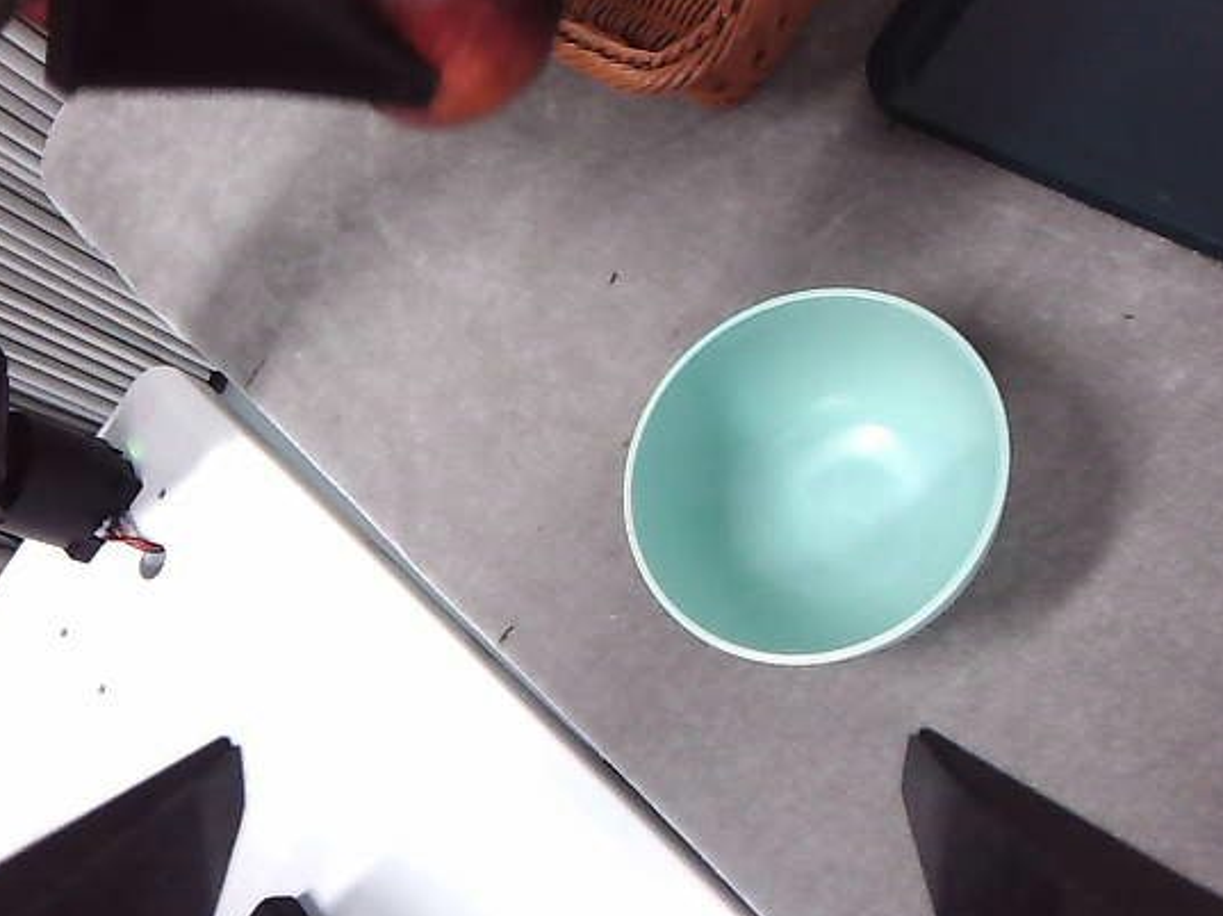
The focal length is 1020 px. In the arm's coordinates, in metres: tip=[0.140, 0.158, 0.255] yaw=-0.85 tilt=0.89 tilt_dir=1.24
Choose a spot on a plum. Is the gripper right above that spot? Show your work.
Plum: at (474, 35)
Spot straight below the gripper: (976, 867)
Gap right in the image ≈ -0.036 m
Gap up in the image ≈ 0.149 m
Image right, in the arm's axes = (cos(yaw), sin(yaw)) = (cos(-0.85), sin(-0.85)) = (0.660, -0.751)
Image up, in the arm's axes = (-sin(yaw), cos(yaw)) = (0.751, 0.660)
Move = gap right × image right + gap up × image up = -0.036 × (0.660, -0.751) + 0.149 × (0.751, 0.660) = (0.088, 0.125) m
Goal = tip + move = (0.140, 0.158) + (0.088, 0.125) = (0.228, 0.283) m
Length of the move = √(0.088² + 0.125²) = 0.153 m
Lined up (within 0.02 m)? 0.153 ≥ 0.02, so no
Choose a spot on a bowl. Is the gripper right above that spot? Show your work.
Bowl: at (816, 472)
Spot straight below the gripper: (976, 867)
Gap right in the image ≈ -0.035 m
Gap up in the image ≈ 0.133 m
Image right, in the arm's axes = (cos(yaw), sin(yaw)) = (cos(-0.85), sin(-0.85)) = (0.660, -0.751)
Image up, in the arm's axes = (-sin(yaw), cos(yaw)) = (0.751, 0.660)
Move = gap right × image right + gap up × image up = -0.035 × (0.660, -0.751) + 0.133 × (0.751, 0.660) = (0.077, 0.114) m
Goal = tip + move = (0.140, 0.158) + (0.077, 0.114) = (0.217, 0.272) m
Length of the move = √(0.077² + 0.114²) = 0.138 m
Lined up (within 0.02 m)? 0.138 ≥ 0.02, so no
